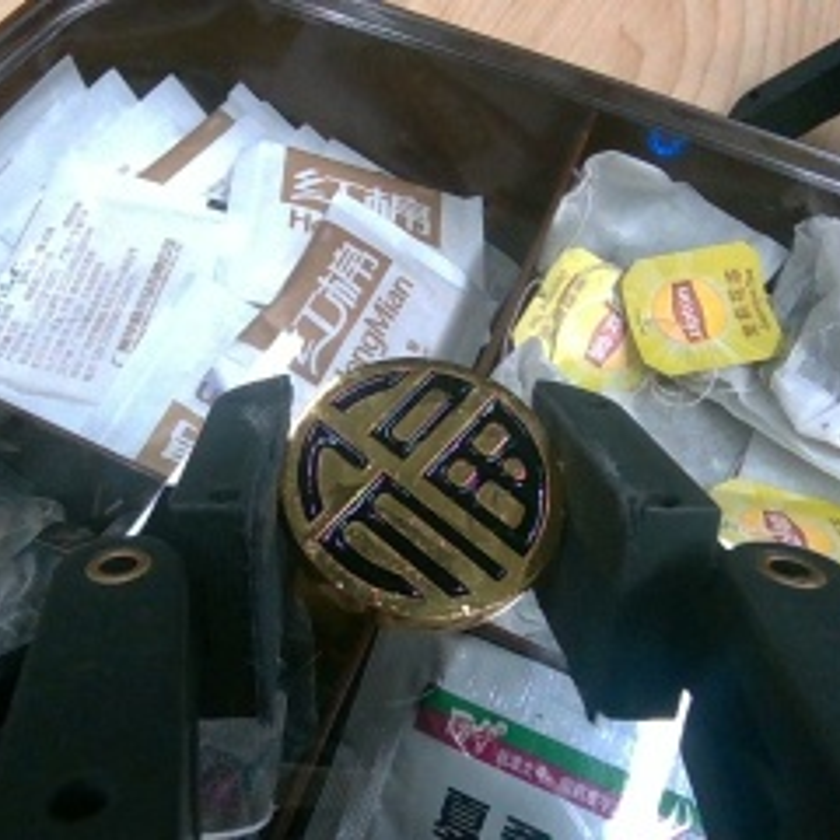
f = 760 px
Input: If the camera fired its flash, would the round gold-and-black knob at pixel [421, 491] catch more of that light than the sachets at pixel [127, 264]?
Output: yes
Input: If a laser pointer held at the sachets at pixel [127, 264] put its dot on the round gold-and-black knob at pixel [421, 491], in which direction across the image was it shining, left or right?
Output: right
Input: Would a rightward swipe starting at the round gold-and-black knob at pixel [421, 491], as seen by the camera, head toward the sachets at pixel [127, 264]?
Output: no
